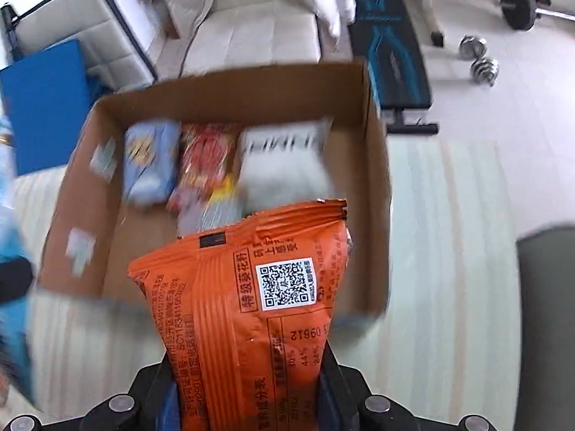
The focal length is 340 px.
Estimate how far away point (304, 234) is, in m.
0.102
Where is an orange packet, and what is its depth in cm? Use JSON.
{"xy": [245, 318], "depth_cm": 9.1}
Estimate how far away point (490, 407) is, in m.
0.262
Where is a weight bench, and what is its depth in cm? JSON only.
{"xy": [389, 30], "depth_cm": 108.7}
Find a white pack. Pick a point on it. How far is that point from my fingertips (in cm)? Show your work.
Where the fingertips would meet: at (251, 344), depth ≈ 12.9 cm
White pack: at (284, 157), depth ≈ 32.6 cm
Forward = object depth - fingertip depth = 32.6 - 12.9 = 19.7 cm
Right of the fingertips ≈ 3.4 cm
Down from the fingertips ≈ -12.7 cm
Straight-line distance = √(forward² + right² + down²) = √(19.7² + 3.4² + (-12.7)²) = 23.7 cm
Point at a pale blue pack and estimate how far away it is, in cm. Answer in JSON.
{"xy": [149, 160], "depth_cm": 38.8}
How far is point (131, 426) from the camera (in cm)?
7.1
